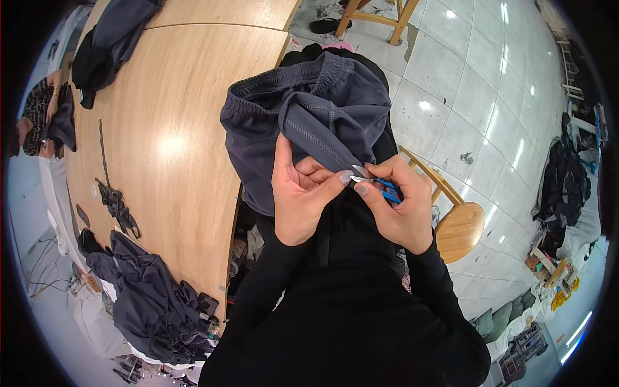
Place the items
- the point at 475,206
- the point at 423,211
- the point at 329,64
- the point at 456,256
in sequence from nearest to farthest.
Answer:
1. the point at 423,211
2. the point at 329,64
3. the point at 475,206
4. the point at 456,256

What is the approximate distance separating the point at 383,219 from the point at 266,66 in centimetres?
31.0

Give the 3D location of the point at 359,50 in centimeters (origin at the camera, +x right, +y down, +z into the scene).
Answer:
(27.0, -80.1, 89.0)

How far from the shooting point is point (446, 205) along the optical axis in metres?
1.375

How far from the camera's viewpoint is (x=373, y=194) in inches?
9.28

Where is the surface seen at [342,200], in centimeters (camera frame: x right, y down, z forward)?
(6.5, 1.8, 42.4)

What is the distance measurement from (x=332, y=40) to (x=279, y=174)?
1.049m

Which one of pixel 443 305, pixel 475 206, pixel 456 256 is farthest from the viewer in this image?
pixel 456 256

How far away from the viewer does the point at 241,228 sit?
2.869 ft

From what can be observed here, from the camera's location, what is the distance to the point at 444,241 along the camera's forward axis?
62.2 centimetres

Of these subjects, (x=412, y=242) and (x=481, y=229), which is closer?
(x=412, y=242)

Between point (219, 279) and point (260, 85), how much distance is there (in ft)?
1.759

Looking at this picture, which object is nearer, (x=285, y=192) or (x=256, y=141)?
(x=285, y=192)

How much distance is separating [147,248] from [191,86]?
1.831ft

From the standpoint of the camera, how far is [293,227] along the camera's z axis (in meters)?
0.253

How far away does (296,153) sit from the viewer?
0.265 metres

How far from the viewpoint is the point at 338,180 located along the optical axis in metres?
0.243

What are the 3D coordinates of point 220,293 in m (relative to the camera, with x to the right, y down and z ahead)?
(-0.303, 0.335, 0.545)

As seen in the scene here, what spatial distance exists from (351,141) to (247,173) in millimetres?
190

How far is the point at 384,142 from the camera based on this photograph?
1.171 feet

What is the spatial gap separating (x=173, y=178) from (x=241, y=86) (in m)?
0.284

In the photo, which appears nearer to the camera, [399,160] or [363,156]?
[399,160]

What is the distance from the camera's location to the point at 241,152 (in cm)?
30.8
